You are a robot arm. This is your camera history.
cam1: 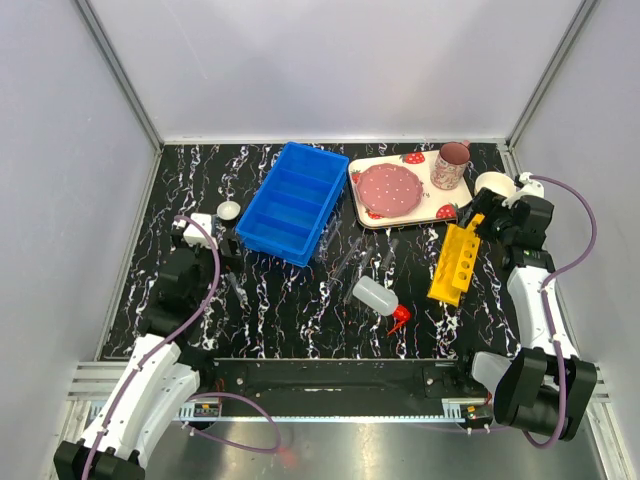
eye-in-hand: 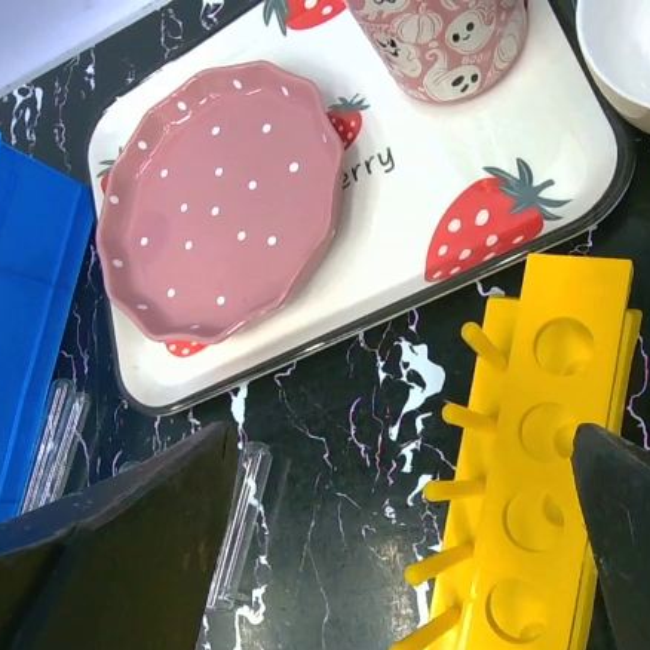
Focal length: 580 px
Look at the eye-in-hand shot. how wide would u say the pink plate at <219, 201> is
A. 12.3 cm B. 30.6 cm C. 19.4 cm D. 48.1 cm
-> C
